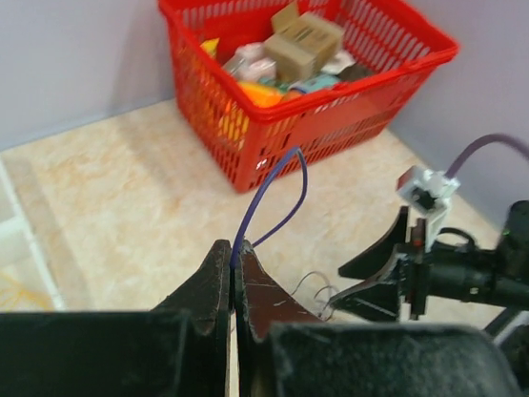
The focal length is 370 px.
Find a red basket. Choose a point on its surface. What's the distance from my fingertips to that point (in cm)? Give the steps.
Where the fingertips would meet: at (234, 249), depth ~ 14.9 cm
Red basket: at (391, 38), depth ~ 74.0 cm
Ahead = object depth - fingertip depth = 74.0 - 14.9 = 59.1 cm
Right of the fingertips ~ 31.9 cm
Down from the fingertips ~ -34.4 cm
Distance = sqrt(ahead**2 + right**2 + down**2) = sqrt(59.1**2 + 31.9**2 + (-34.4)**2) = 75.5 cm
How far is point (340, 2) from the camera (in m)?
0.808
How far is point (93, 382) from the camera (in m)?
0.031
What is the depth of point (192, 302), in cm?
8.4
